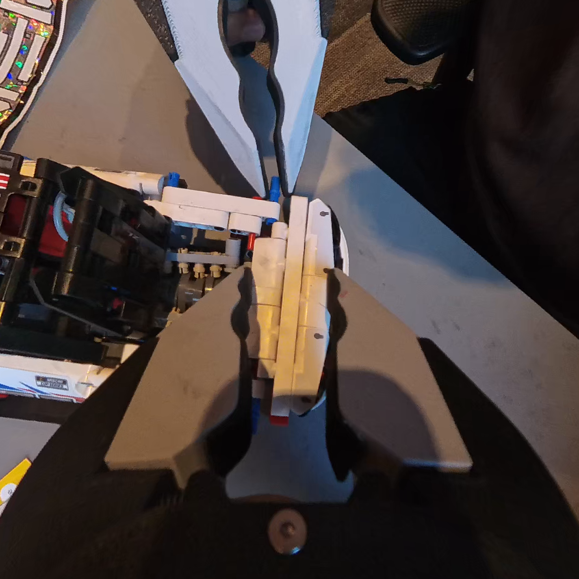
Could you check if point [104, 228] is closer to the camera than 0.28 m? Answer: yes
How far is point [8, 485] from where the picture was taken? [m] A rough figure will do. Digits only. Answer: 0.16
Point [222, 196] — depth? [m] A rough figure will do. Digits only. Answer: 0.16
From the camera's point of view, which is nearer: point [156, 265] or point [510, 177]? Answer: point [156, 265]
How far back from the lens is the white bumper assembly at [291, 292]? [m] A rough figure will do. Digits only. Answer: 0.15
